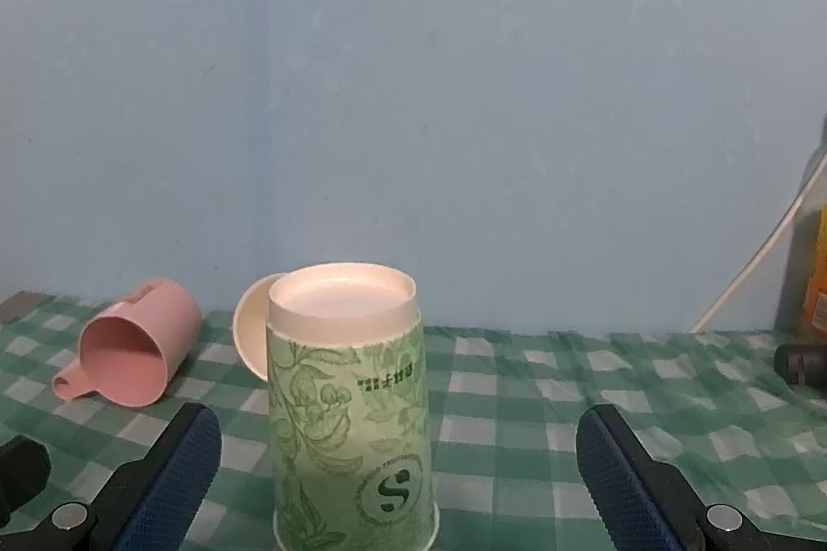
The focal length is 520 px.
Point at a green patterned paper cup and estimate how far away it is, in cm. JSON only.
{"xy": [344, 342], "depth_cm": 17.7}
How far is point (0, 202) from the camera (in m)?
0.49
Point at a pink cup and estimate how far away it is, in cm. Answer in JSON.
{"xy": [131, 350], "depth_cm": 38.1}
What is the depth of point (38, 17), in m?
0.41
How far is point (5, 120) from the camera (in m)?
0.46
